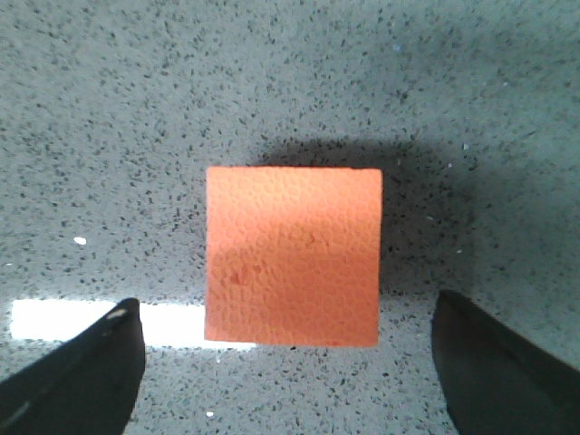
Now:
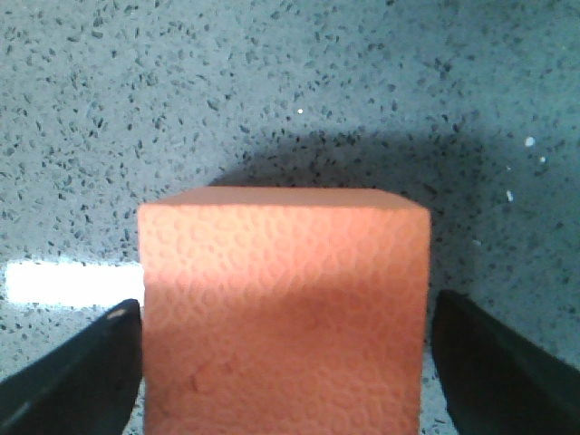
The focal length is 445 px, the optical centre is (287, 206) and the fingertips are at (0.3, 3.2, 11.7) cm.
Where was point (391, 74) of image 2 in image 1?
[367, 101]
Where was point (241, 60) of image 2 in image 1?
[263, 91]
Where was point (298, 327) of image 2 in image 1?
[302, 243]
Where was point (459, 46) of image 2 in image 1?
[412, 82]
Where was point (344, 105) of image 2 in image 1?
[334, 121]
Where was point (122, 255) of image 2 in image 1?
[174, 226]
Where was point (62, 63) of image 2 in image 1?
[139, 92]
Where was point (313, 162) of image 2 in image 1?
[312, 160]
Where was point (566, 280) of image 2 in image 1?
[497, 246]
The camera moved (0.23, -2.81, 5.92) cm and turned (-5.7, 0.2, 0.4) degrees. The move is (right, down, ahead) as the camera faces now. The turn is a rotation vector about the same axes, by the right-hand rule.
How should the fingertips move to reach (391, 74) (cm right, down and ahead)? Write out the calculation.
Same point in image 1: (367, 101)
Lens distortion: small
With the camera's turn undone = (367, 101) rotated by (5.7, -0.2, -0.4) degrees = (367, 52)
Parallax in x = 367 - 391 = -24 px
Pixels from centre = 367 - 287 = 80 px
Depth = (focal length * move right - pixels from centre * move ahead) / parallax = (445 * 0.23 - 80 * 5.92) / (-24) = (102.35 - 473.6) / (-24) = -371.25 / (-24) = 15.5 cm
Right of the camera = (x - centre x) * depth / focal length = (391 - 287) * 15.5 / 445 = 3.6 cm
Down from the camera = (y - centre y) * depth / focal length = (74 - 206) * 15.5 / 445 = -4.6 cm
Offset = (right, down, depth) - fingertips = (3.6, -4.6, 15.5) - (0.3, 3.2, 11.7) = (3.3, -7.8, 3.8) cm
If I closed now, would that point be between the fingertips? no
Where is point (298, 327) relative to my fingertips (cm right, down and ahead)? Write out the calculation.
Same point in image 1: (302, 243)
Lens distortion: small
With the camera's turn undone = (302, 243) rotated by (5.7, -0.2, -0.4) degrees = (300, 199)
Parallax in y = 199 - 327 = -128 px
Pixels from centre = 199 - 206 = -7 px
Depth = (focal length * move down - pixels from centre * move ahead) / parallax = (445 * (-2.81) - (-7) * 5.92) / (-128) = (-1250.45 - (-41.44)) / (-128) = -1209.01 / (-128) = 9.4 cm
Right of the camera = (x - centre x) * depth / focal length = (298 - 287) * 9.4 / 445 = 0.2 cm
Down from the camera = (y - centre y) * depth / focal length = (327 - 206) * 9.4 / 445 = 2.6 cm
Offset = (right, down, depth) - fingertips = (0.2, 2.6, 9.4) - (0.3, 3.2, 11.7) = (-0.1, -0.6, -2.3) cm
If I closed now, would that point be between the fingertips? maybe
